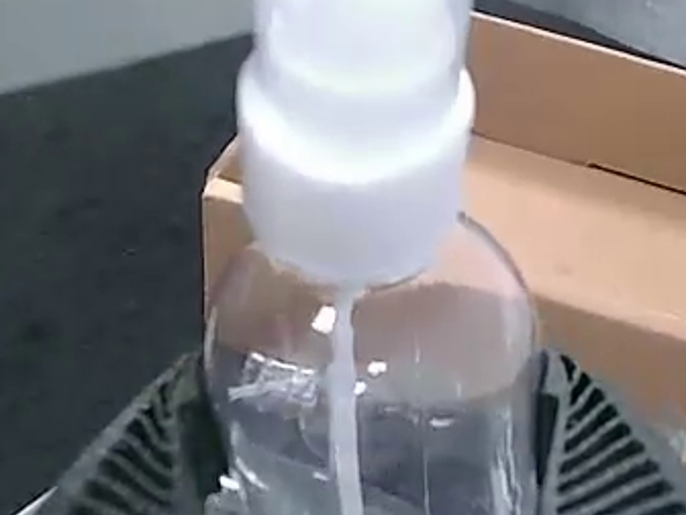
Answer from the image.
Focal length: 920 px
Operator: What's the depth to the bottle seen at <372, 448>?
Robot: 11.7 centimetres
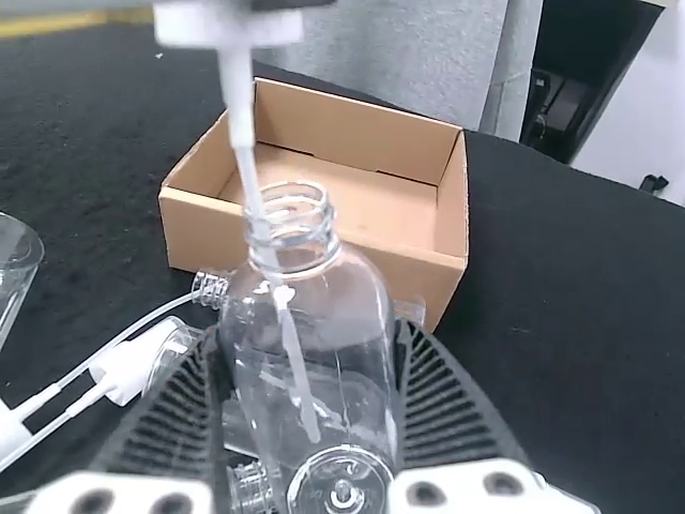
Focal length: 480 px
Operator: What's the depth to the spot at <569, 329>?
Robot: 28.0 centimetres
